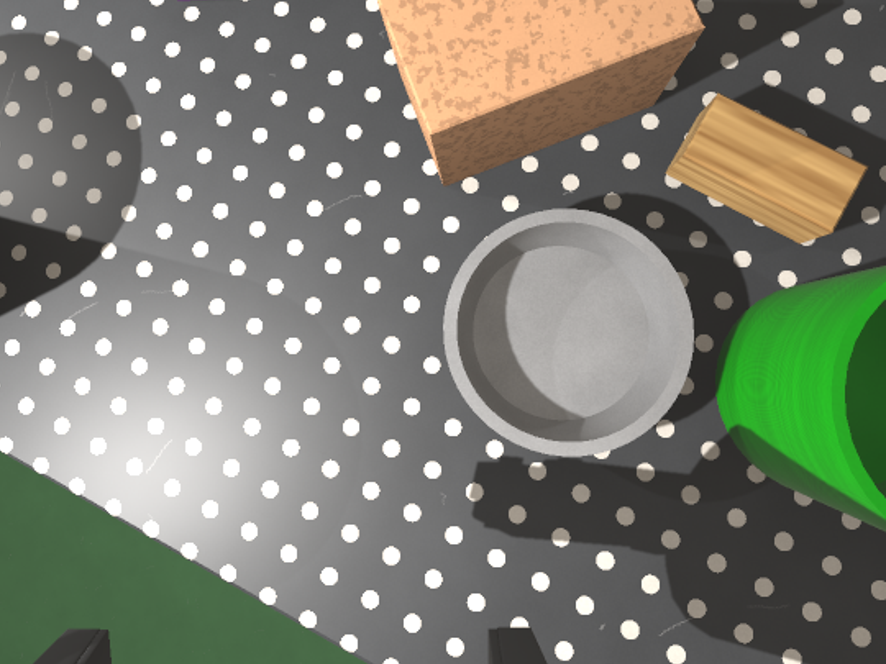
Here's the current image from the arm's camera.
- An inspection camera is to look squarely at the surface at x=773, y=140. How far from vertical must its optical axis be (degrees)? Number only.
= 0
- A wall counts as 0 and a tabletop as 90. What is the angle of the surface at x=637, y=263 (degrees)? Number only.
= 14
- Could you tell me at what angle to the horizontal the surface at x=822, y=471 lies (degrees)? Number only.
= 90
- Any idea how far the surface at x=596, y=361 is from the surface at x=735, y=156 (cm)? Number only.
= 8
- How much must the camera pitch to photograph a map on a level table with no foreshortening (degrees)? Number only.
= 4
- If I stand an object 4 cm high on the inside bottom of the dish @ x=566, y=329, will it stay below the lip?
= No.
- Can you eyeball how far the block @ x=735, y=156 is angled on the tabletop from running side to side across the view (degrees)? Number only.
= 30
